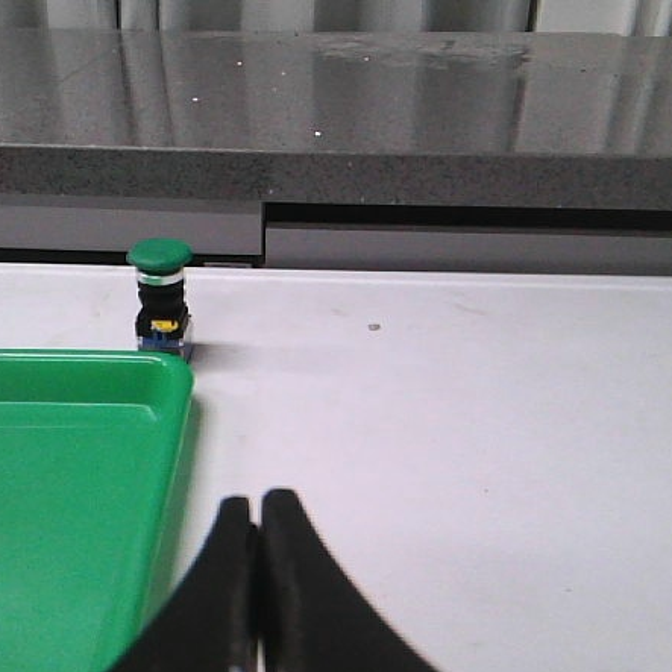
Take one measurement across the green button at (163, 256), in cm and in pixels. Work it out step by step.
Actual size ≈ 3.7 cm
Edges: (128, 256), (191, 256)
Apparent size = 191 - 128 = 63 px
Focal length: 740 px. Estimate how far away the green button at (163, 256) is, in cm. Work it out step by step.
Distance = focal length × actual size / apparent size = 740 × 3.7 / 63 = 43.5 cm
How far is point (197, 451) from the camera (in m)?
0.401
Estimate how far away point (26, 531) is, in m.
0.350
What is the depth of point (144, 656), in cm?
7.3
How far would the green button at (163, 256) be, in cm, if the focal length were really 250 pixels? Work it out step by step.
Distance = focal length × actual size / apparent size = 250 × 3.7 / 63 = 14.7 cm
